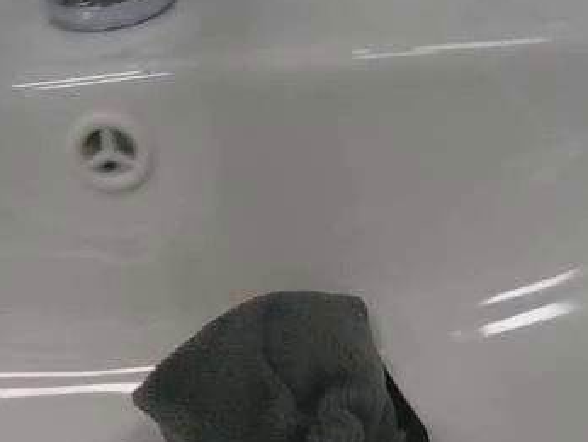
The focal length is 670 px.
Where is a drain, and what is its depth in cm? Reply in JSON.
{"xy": [109, 147], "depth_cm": 23.1}
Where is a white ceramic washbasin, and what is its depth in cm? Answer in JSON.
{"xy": [573, 164], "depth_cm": 23.9}
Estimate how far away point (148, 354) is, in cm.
27.2
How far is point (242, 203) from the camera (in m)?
0.245
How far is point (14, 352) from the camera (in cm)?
27.1
